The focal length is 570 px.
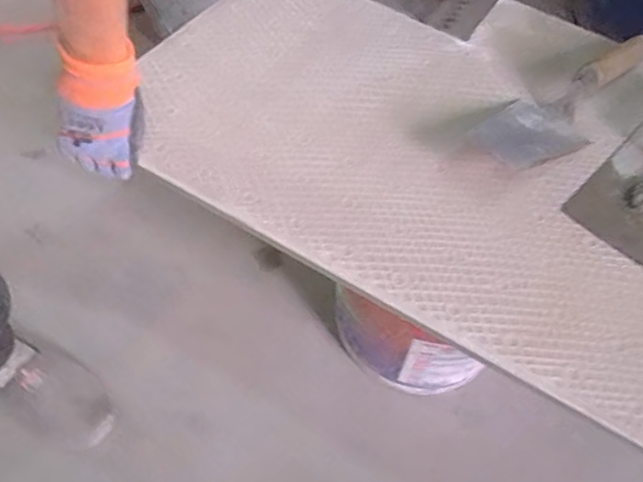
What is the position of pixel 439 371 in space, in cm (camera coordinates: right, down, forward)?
(15.5, 17.2, 74.1)

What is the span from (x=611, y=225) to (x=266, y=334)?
1.759ft

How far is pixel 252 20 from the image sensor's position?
725mm

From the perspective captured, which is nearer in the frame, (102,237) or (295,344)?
(295,344)

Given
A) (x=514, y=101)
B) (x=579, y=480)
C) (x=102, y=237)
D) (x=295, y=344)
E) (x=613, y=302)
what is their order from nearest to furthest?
(x=613, y=302)
(x=514, y=101)
(x=579, y=480)
(x=295, y=344)
(x=102, y=237)

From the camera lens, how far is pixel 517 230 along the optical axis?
21.50 inches

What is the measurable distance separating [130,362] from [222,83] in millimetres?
445

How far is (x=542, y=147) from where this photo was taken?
1.890 feet

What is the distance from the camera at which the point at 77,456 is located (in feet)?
2.527

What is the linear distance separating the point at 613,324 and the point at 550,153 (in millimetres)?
189

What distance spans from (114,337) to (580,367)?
0.677m

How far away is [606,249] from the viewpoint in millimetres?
531

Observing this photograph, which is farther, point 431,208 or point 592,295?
point 431,208

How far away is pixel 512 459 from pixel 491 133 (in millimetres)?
445

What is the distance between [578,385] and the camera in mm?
458

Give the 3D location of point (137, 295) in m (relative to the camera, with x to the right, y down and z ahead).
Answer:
(-0.292, 0.086, 0.933)

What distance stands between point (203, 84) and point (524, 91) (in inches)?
14.73

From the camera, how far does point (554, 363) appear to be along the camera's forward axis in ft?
1.539

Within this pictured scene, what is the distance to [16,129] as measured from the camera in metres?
1.131

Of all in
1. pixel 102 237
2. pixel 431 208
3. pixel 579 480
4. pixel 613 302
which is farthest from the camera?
pixel 102 237

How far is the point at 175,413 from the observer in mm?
829

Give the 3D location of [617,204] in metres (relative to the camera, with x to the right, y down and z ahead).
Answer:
(0.298, -0.036, 0.554)

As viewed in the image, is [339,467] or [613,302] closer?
[613,302]
